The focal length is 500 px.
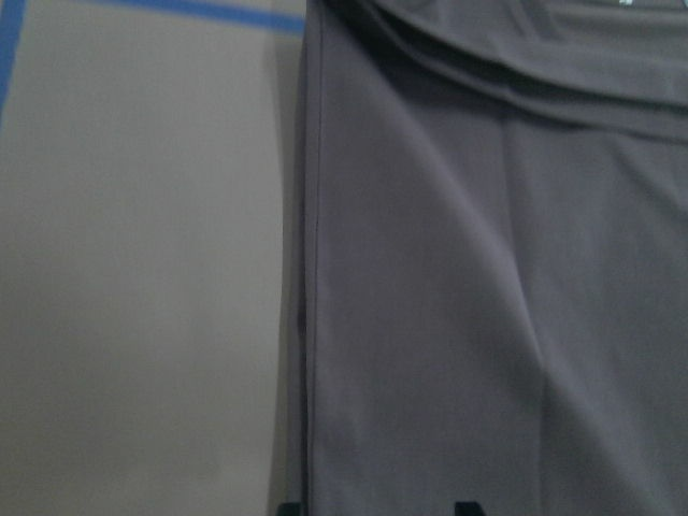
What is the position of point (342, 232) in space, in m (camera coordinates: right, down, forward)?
(-0.001, -0.013, 0.231)

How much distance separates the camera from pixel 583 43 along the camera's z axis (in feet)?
0.907

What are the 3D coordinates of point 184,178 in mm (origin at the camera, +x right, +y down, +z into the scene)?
(-70, -36, 218)

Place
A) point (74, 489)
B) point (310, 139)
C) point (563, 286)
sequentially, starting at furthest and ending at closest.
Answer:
1. point (563, 286)
2. point (310, 139)
3. point (74, 489)

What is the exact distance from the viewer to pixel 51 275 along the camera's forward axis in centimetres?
19.9

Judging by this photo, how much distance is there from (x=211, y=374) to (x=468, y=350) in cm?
11.4

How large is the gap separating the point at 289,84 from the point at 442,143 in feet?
0.265

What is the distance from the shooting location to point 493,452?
223 mm

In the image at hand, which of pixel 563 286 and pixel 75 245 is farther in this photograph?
pixel 563 286

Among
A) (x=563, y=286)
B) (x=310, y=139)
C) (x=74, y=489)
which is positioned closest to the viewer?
(x=74, y=489)

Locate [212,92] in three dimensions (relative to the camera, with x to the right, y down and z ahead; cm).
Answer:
(-6.0, -7.7, 22.8)

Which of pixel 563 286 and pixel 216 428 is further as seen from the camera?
pixel 563 286

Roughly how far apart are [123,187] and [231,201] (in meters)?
0.045

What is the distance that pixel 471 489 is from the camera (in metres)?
0.218

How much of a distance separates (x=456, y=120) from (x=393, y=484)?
0.177m

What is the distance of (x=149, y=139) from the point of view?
0.219 metres

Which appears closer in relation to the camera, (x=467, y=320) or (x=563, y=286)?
(x=467, y=320)

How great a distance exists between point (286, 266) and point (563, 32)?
0.201 m

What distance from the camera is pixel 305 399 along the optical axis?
0.691ft

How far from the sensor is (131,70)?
223mm

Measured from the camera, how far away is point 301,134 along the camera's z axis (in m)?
0.231

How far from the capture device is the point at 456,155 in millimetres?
253

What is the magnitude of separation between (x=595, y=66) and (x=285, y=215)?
0.631 ft
